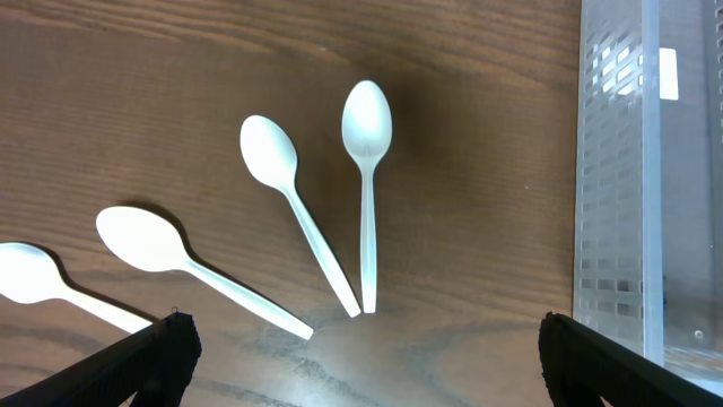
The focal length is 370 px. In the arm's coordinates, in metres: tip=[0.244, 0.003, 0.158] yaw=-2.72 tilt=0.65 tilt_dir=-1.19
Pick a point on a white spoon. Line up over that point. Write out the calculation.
White spoon: at (367, 114)
Spot straight below the gripper: (355, 298)
Gap right in the image ≈ 0.007 m
Gap up in the image ≈ 0.133 m
Image right, in the arm's axes = (cos(yaw), sin(yaw)) = (cos(-2.72), sin(-2.72)) = (-0.912, -0.409)
Image up, in the arm's axes = (-sin(yaw), cos(yaw)) = (0.409, -0.912)
Move = gap right * image right + gap up * image up = 0.007 * (-0.912, -0.409) + 0.133 * (0.409, -0.912) = (0.048, -0.124) m
Target = tip + move = (0.244, 0.003) + (0.048, -0.124) = (0.292, -0.121) m
Length of the move = sqrt(0.048^2 + (-0.124)^2) = 0.133 m
Lined up before moving (within 0.02 m)? 0.133 >= 0.02, so no
